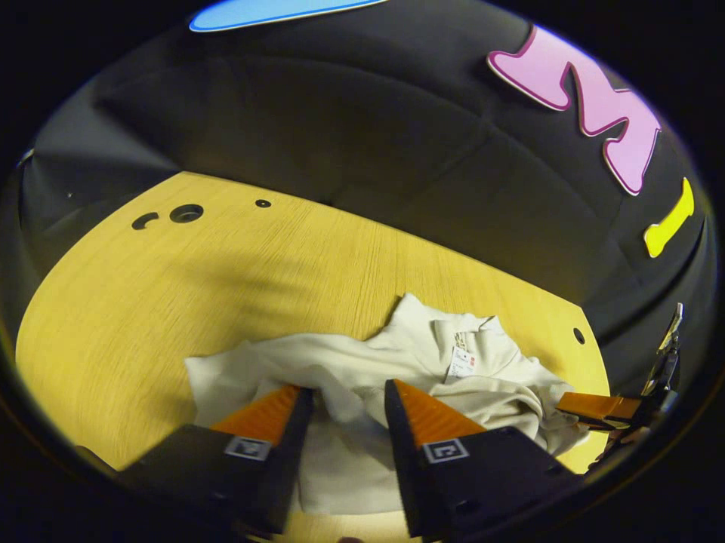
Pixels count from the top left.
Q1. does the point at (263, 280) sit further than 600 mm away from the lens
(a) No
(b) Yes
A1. a

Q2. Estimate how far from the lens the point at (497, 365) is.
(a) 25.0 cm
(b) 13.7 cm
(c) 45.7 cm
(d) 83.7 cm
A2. a

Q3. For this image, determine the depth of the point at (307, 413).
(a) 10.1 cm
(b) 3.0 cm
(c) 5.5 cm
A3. a

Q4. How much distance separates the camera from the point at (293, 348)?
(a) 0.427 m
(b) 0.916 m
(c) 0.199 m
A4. c

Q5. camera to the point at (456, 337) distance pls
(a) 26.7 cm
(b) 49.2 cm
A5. a

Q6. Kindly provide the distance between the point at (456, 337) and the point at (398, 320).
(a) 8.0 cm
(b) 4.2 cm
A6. a

